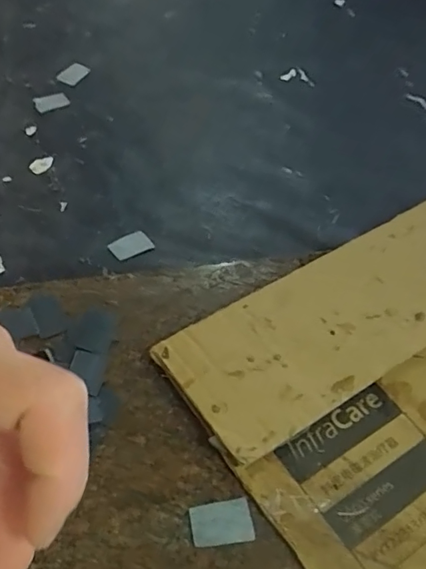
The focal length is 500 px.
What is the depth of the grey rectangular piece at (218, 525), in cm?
24.2
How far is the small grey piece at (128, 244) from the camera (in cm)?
35.8
